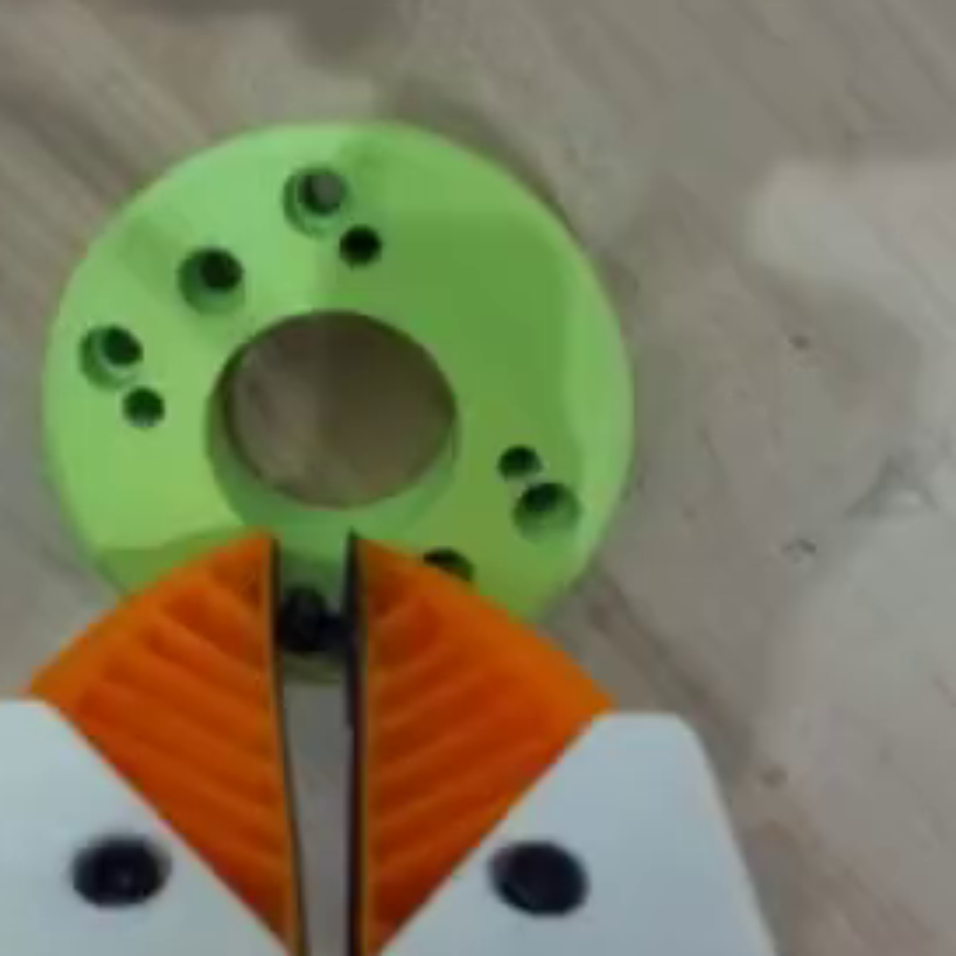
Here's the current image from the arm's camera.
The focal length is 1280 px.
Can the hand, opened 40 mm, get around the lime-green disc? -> no
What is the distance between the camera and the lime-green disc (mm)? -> Depth: 185 mm.
